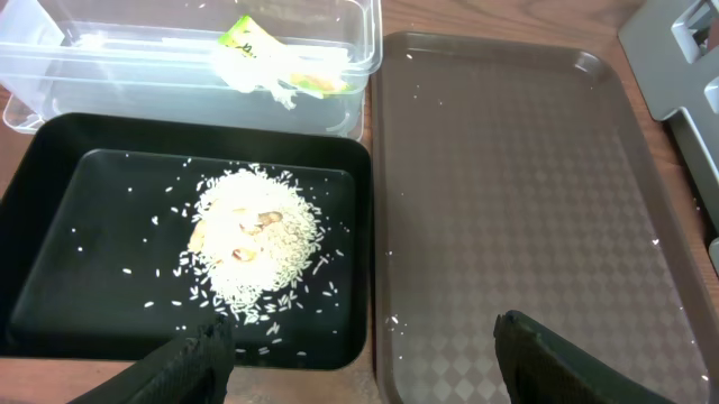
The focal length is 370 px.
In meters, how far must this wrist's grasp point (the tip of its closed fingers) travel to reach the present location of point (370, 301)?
0.21

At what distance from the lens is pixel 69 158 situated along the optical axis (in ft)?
1.04

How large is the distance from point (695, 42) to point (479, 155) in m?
0.28

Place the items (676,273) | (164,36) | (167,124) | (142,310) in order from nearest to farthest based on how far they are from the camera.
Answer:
(142,310)
(167,124)
(676,273)
(164,36)

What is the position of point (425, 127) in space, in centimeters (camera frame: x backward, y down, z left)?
(-38.3, -7.9, -6.6)

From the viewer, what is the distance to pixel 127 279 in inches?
11.21

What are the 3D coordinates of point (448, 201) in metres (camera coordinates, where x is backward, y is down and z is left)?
(-0.348, -0.001, -0.082)

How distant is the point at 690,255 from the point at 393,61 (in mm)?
357

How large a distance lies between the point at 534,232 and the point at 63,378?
39.6 centimetres

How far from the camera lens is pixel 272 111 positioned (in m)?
0.33

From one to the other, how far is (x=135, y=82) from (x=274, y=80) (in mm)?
111

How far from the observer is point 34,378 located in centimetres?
25.2

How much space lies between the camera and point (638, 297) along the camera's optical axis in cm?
32.8

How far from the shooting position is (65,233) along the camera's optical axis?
0.29m

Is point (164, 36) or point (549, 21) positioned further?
point (549, 21)

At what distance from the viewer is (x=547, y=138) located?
1.302 ft

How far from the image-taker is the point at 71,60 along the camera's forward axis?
25.9cm

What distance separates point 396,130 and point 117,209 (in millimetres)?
265

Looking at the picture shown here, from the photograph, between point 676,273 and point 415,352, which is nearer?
point 415,352

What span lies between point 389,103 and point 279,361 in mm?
271

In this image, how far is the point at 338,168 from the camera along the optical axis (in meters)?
0.35

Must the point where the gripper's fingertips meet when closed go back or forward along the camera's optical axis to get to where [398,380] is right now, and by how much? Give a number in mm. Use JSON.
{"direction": "forward", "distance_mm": 181}

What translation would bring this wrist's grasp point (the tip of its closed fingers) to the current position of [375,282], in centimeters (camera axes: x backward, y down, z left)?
(-21.0, 3.3, -1.2)

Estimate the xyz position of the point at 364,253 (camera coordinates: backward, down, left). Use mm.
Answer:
(-305, 42, -2)

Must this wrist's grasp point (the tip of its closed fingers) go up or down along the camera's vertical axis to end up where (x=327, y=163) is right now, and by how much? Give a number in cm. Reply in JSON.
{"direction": "up", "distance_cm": 7.1}

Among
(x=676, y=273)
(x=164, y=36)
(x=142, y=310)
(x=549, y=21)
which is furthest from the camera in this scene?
(x=549, y=21)

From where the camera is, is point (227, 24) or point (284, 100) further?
point (227, 24)
